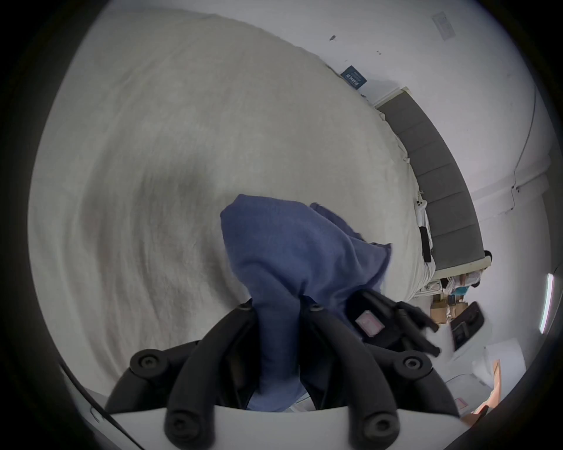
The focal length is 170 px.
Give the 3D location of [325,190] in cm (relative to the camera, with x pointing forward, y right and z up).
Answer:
(22.4, 6.1, 4.9)

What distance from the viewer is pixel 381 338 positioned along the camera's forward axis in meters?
0.112

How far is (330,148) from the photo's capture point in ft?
0.864

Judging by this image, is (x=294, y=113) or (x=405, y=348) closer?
(x=405, y=348)

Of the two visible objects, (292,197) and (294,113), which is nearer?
(292,197)

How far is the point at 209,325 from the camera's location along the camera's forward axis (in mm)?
106

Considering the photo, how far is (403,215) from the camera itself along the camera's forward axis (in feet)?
1.415

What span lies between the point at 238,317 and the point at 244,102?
234mm

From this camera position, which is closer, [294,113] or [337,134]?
[294,113]

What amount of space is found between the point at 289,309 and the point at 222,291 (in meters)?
0.061

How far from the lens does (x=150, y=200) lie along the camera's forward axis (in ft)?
0.328

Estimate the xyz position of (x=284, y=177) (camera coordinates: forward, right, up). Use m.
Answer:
(0.183, 0.003, 0.054)

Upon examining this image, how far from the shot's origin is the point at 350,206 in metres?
0.253

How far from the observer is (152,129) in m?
0.105

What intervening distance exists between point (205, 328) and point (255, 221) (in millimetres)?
92

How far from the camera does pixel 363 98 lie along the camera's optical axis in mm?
734

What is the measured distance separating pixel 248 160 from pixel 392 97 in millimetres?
1289

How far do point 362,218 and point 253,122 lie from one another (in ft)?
0.755

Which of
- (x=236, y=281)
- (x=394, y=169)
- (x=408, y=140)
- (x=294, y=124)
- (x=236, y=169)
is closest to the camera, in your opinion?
(x=236, y=281)

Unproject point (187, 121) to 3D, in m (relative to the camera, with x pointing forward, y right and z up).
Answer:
(0.127, -0.095, 0.105)

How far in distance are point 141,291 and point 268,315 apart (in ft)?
0.300

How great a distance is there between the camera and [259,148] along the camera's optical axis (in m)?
0.173

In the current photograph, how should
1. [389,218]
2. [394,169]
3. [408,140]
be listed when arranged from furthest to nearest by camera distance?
[408,140], [394,169], [389,218]
